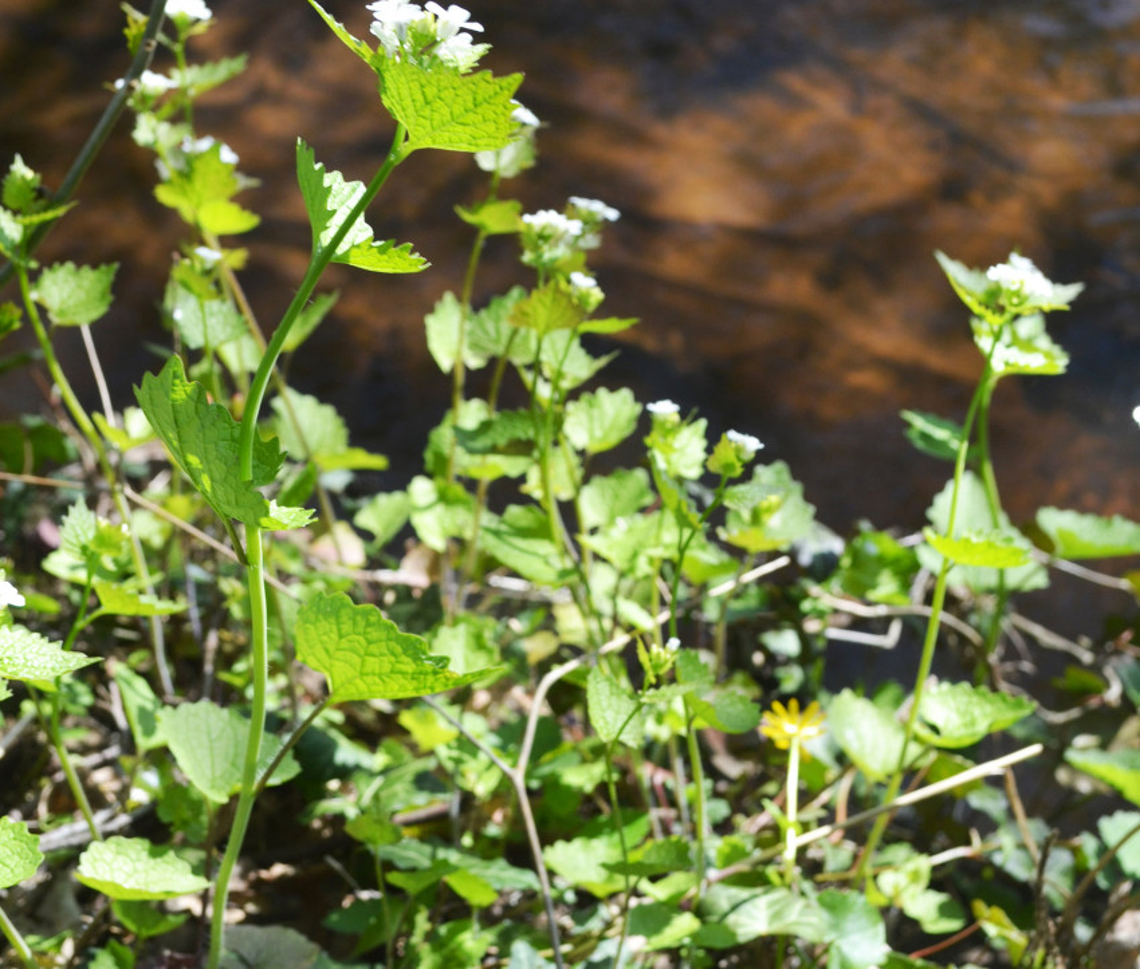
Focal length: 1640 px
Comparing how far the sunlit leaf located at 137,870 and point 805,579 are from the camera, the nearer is the sunlit leaf located at 137,870.
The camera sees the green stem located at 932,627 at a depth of 0.616 m.
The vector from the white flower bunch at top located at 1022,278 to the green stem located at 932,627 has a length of 0.134 m.
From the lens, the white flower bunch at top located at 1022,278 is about 0.584 m away.
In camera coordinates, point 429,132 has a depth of 0.427 m.
